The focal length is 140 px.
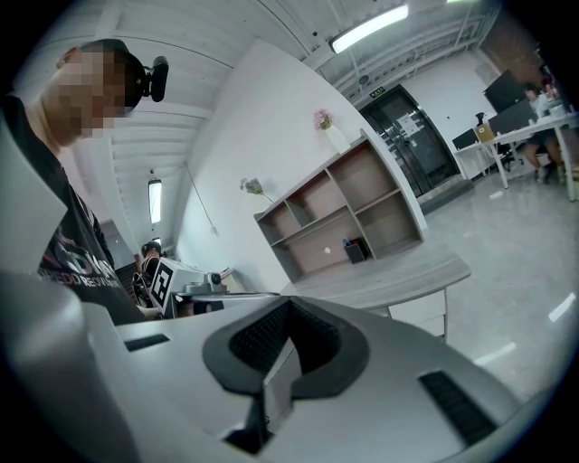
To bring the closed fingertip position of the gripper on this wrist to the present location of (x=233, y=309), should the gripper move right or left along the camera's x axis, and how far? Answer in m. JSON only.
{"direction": "left", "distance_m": 0.028}

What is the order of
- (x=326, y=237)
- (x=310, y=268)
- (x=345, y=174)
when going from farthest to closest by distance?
(x=310, y=268)
(x=326, y=237)
(x=345, y=174)

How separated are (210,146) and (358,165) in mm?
1525

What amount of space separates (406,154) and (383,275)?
3159 millimetres

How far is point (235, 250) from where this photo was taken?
5.025ft

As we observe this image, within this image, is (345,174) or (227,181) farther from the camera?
(227,181)

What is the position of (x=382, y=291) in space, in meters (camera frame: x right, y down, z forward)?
(0.327, 0.218, 0.399)

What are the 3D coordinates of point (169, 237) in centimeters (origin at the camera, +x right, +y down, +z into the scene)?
(-359.8, 25.1, 341.1)

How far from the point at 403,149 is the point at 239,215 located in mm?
3345

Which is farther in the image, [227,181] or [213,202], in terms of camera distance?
[213,202]

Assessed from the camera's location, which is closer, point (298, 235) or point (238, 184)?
point (298, 235)

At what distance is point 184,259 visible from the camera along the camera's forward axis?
10.725 ft

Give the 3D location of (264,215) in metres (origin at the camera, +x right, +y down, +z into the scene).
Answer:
(-0.159, -0.091, 0.920)

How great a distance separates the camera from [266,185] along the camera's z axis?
1024mm

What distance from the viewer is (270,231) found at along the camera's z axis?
1017 millimetres

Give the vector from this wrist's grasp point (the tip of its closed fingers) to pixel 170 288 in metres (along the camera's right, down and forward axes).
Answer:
(-0.142, 0.023, 0.028)

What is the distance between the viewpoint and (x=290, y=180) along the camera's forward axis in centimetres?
90.3

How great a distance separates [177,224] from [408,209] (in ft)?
12.610

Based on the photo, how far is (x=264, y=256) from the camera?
1.270 meters

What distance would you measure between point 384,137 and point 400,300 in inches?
132.60

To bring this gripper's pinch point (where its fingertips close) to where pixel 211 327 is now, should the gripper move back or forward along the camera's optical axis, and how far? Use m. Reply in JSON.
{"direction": "back", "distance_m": 0.055}

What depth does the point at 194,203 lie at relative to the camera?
185.8cm

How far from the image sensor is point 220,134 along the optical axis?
3.765ft

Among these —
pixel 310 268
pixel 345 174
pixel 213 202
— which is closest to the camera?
pixel 345 174

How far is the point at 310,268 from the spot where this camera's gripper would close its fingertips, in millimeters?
950

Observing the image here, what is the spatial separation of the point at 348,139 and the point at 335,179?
0.259 meters

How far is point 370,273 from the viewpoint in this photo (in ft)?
1.783
